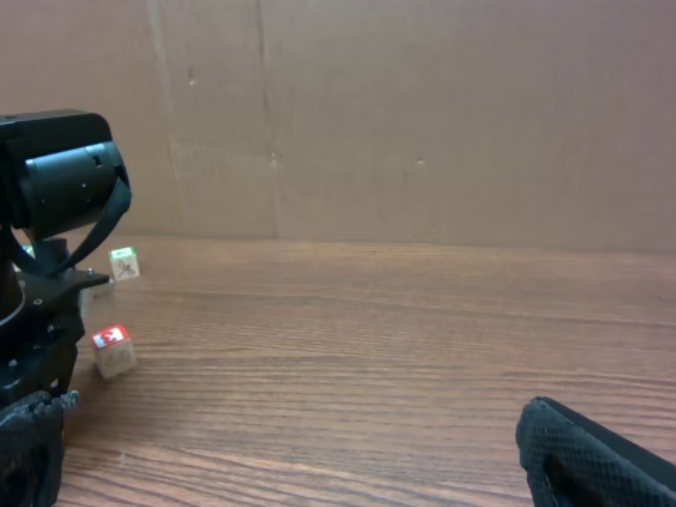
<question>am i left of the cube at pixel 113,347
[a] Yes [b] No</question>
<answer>b</answer>
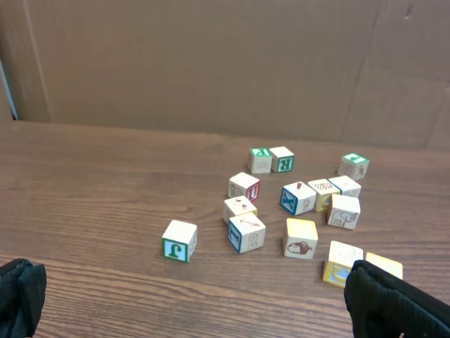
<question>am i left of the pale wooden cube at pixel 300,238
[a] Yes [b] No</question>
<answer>a</answer>
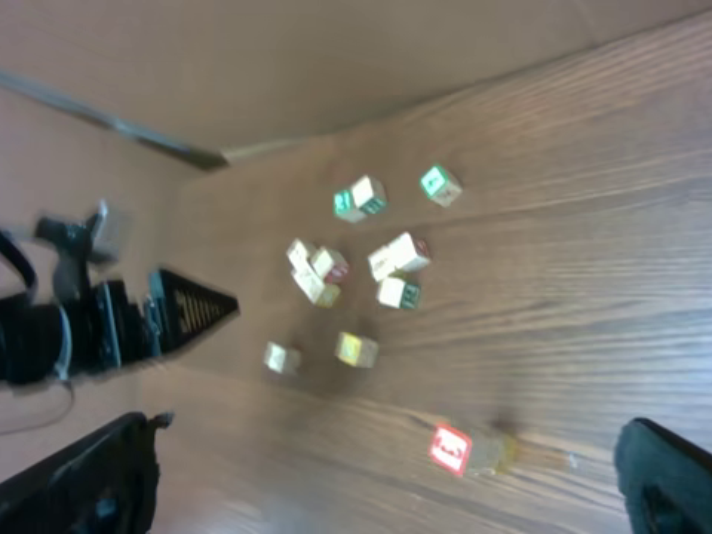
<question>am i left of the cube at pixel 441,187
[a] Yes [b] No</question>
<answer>a</answer>
